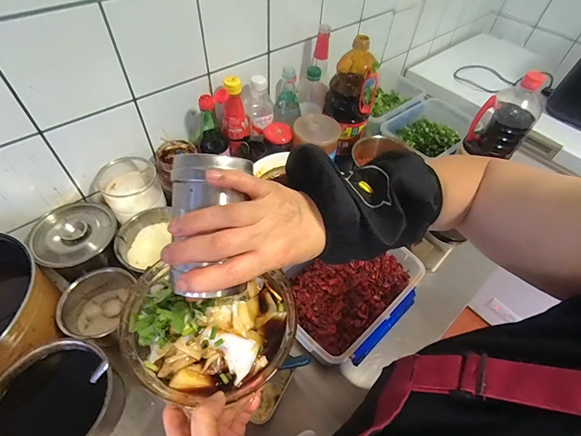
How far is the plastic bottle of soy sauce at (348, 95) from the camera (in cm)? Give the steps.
Edge pixels: (369, 44), (336, 152)
Real size ≈ 26.3 cm
Apparent size = √((369 − 336)² + (152 − 44)²) = 113 px
Focal length ≈ 320 px
Depth = focal length × real size / apparent size = 320 × 26.3 / 113 = 74.5 cm
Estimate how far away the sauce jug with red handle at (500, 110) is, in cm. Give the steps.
Edge pixels: (539, 71), (479, 155)
Real size ≈ 22.1 cm
Apparent size = √((539 − 479)² + (155 − 71)²) = 103 px
Depth = focal length × real size / apparent size = 320 × 22.1 / 103 = 68.7 cm
